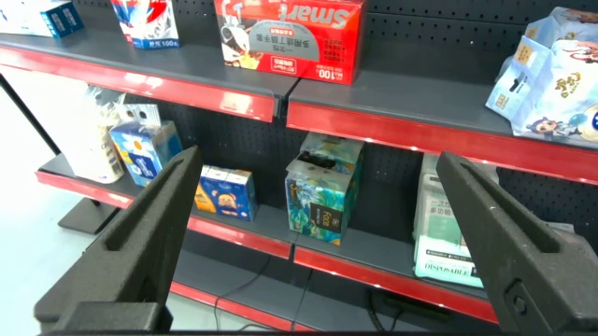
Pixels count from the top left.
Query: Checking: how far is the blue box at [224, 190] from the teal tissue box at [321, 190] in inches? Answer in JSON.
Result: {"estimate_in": 9.2}
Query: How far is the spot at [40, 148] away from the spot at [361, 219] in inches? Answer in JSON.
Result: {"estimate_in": 64.9}
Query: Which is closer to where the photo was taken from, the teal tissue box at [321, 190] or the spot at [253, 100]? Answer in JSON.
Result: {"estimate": "spot at [253, 100]"}
